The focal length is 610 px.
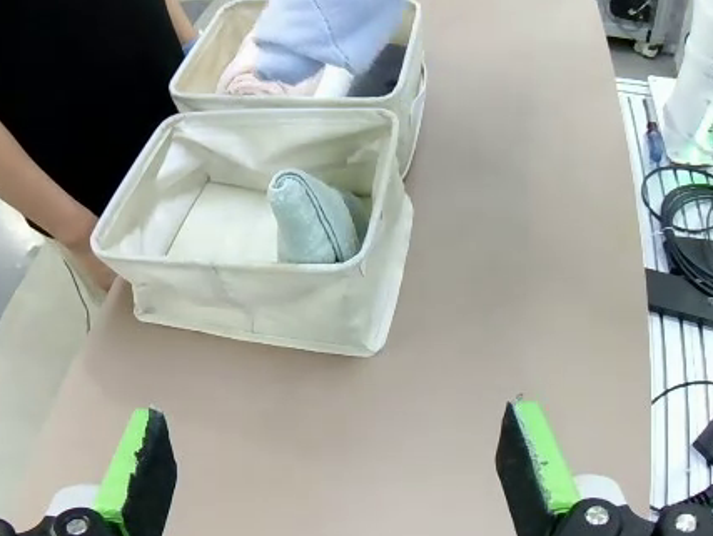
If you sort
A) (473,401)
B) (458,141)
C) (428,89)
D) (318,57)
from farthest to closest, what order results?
(428,89), (458,141), (473,401), (318,57)

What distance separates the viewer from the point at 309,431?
1.791ft

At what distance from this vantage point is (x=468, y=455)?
519 mm

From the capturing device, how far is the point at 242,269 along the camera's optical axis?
505 millimetres

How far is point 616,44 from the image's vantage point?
242.8 cm

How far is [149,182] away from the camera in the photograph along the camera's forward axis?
656 mm

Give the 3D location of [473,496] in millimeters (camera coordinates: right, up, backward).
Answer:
(103, -199, -495)

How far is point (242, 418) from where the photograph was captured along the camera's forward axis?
55.8cm

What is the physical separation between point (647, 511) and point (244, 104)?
0.584m

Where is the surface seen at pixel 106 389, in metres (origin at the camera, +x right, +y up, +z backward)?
(-0.260, -0.129, -0.586)

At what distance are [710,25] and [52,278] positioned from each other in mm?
1980

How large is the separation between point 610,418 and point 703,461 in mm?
223

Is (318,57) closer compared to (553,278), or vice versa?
(318,57)

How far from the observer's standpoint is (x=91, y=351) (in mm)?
616

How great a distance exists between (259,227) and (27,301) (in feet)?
4.990

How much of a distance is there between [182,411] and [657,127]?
87.2 cm

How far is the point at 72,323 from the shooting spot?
1757 mm

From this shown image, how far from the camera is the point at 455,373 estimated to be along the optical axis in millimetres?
569

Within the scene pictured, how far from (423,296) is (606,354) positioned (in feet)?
0.652

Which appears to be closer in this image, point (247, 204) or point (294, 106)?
point (294, 106)

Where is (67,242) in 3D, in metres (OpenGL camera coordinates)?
(-0.387, 0.033, -0.748)

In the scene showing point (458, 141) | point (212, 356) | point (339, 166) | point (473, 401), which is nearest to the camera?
point (473, 401)
